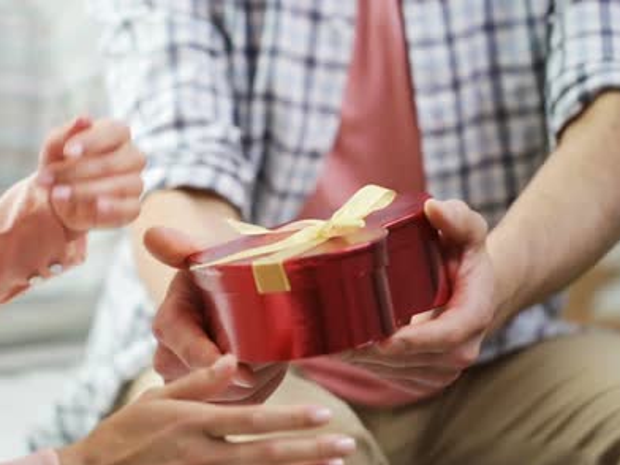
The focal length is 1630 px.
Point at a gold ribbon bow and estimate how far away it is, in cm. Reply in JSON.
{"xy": [304, 238], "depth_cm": 125.3}
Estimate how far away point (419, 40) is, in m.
1.725
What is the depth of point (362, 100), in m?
1.736
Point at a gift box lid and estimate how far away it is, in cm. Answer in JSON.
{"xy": [318, 257], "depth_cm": 119.7}
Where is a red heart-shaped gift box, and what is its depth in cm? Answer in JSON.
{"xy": [326, 287], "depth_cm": 120.2}
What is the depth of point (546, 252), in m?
1.556
